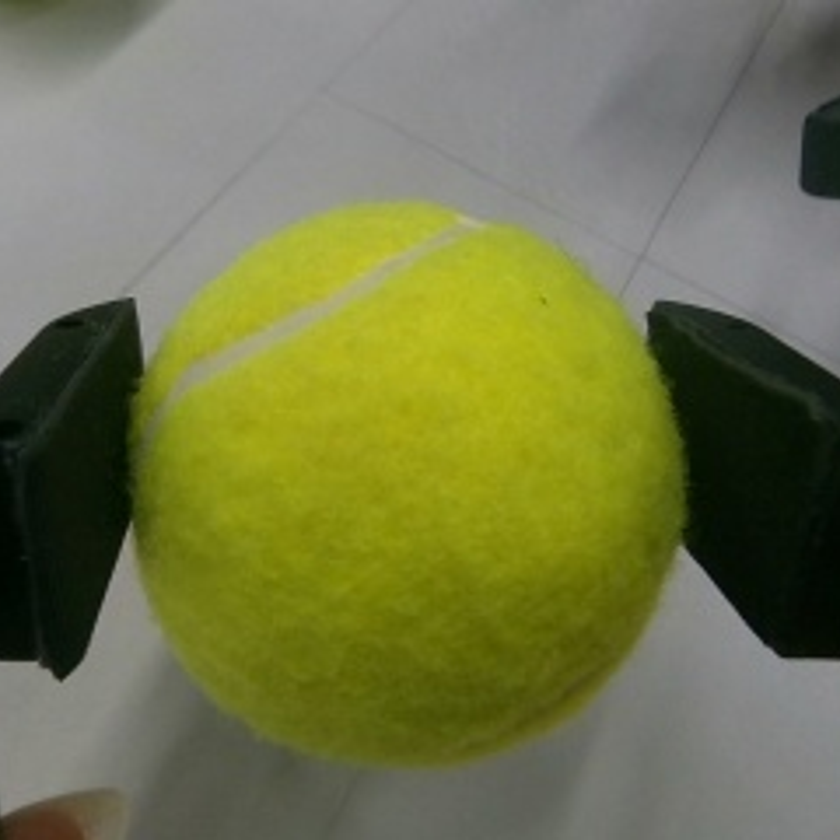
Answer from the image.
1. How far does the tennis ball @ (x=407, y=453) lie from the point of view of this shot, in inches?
~2.9 inches
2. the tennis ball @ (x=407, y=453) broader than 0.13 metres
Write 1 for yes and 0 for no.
0
